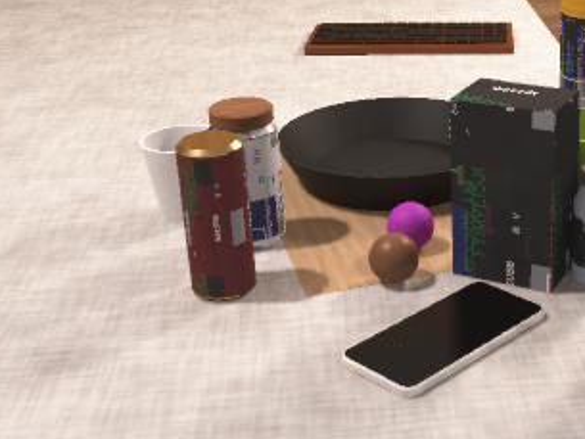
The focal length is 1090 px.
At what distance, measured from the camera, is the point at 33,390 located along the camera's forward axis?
832mm

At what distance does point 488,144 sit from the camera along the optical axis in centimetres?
86.7

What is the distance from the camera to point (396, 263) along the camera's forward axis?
0.905m

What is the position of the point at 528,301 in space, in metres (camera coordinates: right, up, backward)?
(0.188, -0.067, -0.865)

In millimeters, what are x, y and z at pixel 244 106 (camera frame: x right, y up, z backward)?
(-41, 100, -979)

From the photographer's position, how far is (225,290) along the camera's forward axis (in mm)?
920

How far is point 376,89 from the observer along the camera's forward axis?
4.656 ft

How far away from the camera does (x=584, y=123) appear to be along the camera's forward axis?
38.97 inches

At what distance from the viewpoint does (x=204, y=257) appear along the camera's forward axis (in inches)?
35.83

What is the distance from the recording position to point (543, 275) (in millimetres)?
886
